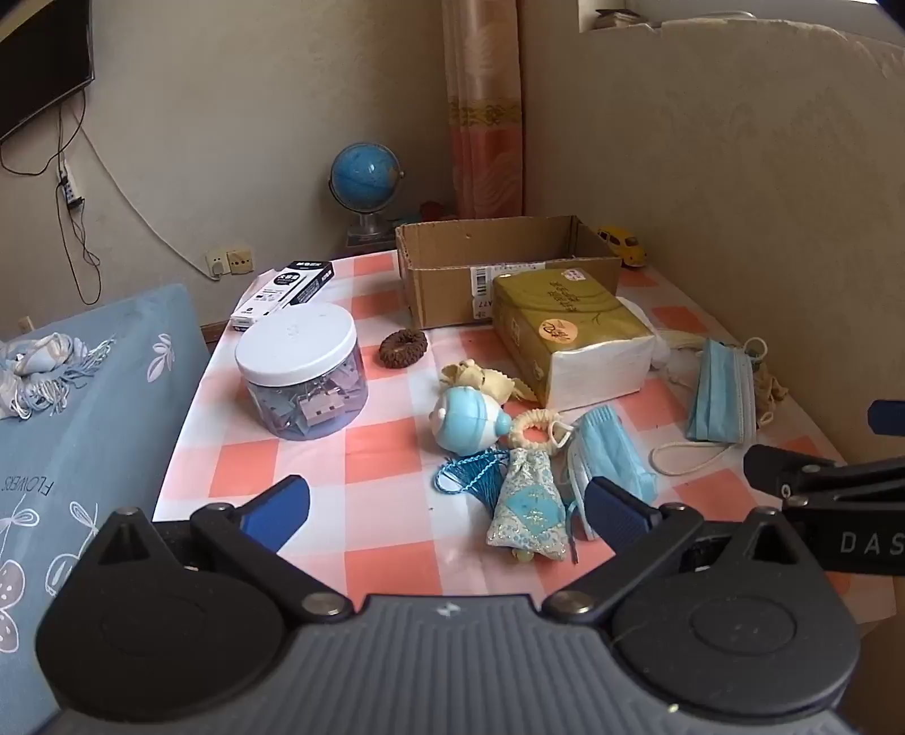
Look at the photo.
1. what is distance of the gold tissue pack to the camera
0.305 m
2. what is distance of the brown hair scrunchie to the camera
0.397 m
3. what is distance of the open cardboard box to the camera
0.393 m
4. what is distance of the blue brocade sachet to the camera
0.228 m
5. what is distance of the white lid to the camera
0.282 m
